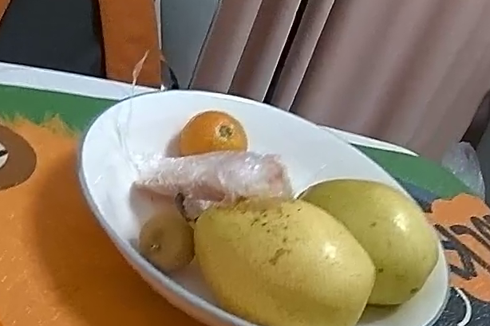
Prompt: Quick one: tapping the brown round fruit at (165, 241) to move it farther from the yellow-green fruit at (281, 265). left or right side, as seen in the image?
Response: right

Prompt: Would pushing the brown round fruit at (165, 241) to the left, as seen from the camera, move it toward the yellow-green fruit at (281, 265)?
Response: no

